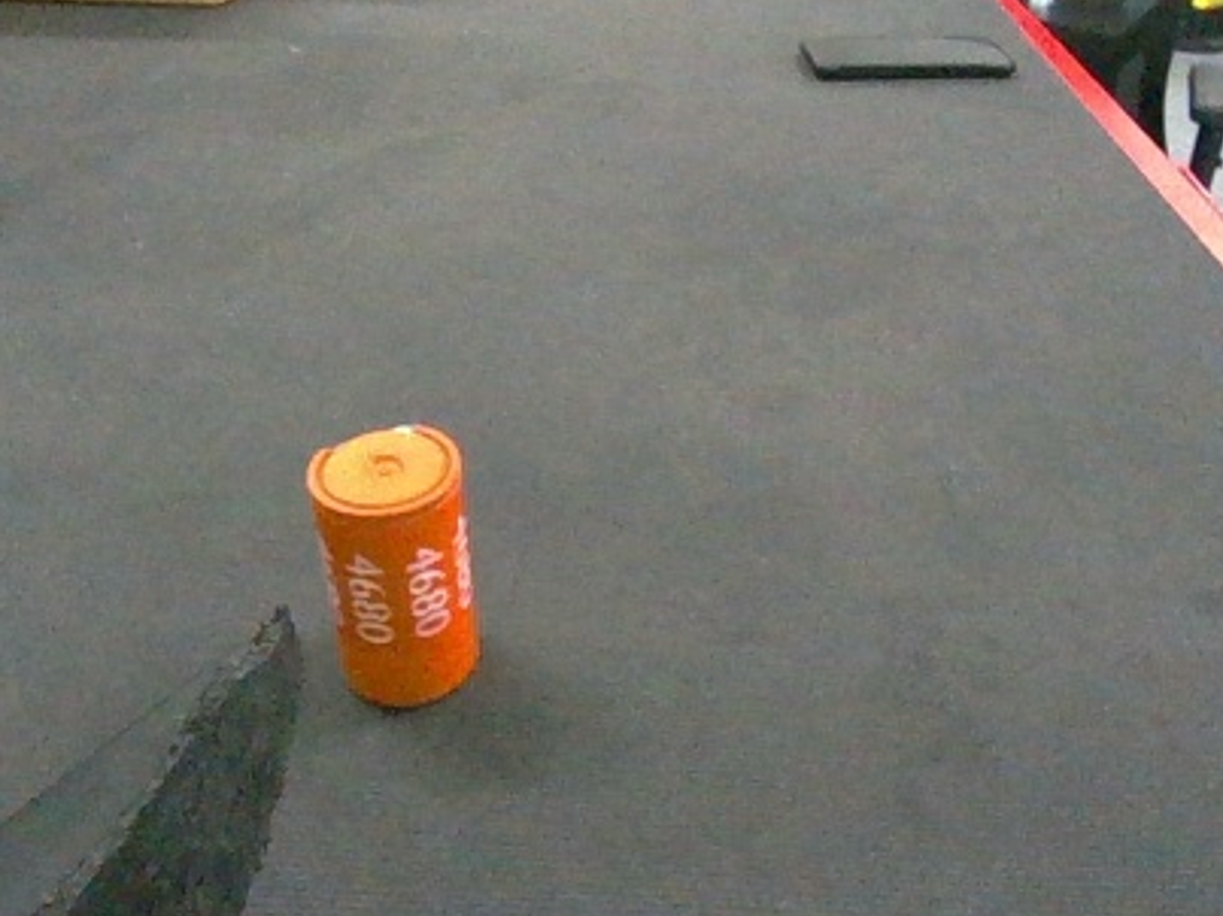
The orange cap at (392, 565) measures 4.2cm across.
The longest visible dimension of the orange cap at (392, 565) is 8.8cm.
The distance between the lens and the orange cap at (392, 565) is 35.0cm.
